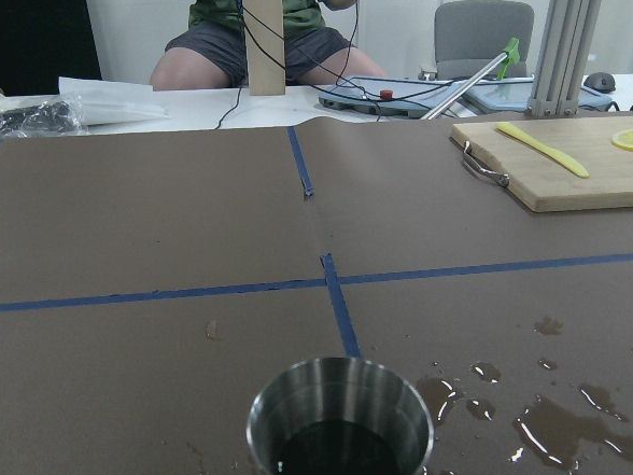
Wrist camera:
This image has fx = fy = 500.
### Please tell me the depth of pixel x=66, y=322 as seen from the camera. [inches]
13.8 in.

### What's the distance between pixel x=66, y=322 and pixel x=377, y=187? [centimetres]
32.8 cm.

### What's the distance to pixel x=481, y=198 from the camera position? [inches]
20.4 in.

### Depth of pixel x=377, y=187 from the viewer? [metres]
0.542 m.

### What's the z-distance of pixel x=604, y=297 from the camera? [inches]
14.5 in.

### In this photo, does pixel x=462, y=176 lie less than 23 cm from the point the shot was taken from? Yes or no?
No.

